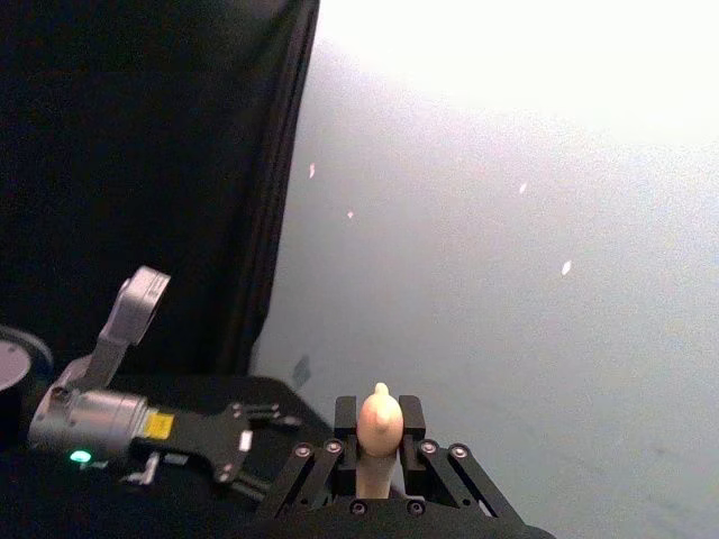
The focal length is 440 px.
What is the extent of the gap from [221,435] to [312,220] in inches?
22.97

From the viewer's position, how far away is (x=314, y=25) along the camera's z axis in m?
1.00

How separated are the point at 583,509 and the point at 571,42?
19.74 inches

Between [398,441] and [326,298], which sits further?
[326,298]

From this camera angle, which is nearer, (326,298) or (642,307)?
(642,307)

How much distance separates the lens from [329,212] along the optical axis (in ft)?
2.87

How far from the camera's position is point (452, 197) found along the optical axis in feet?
2.04

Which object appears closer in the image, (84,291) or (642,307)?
(642,307)

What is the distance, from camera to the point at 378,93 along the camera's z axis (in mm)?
792

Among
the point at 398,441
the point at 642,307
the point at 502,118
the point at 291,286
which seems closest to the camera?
the point at 398,441

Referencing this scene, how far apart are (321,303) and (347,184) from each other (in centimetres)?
23.3

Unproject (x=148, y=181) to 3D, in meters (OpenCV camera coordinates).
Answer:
(-0.420, -0.179, 0.888)

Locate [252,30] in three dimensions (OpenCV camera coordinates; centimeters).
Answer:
(-22.5, -51.3, 94.2)

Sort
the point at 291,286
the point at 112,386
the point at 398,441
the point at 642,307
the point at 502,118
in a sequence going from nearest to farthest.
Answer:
the point at 398,441 → the point at 642,307 → the point at 502,118 → the point at 112,386 → the point at 291,286

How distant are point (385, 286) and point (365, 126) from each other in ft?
1.01

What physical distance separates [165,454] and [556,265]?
1.407ft

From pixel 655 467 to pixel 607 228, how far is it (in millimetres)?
225

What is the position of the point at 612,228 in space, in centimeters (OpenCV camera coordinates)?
(25.6, -4.1, 44.0)

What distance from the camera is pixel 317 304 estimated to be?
0.87 metres

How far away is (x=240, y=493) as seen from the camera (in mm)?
368

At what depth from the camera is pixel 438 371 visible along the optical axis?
1.974 ft

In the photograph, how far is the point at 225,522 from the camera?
48.7 cm

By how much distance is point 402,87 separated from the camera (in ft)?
2.42
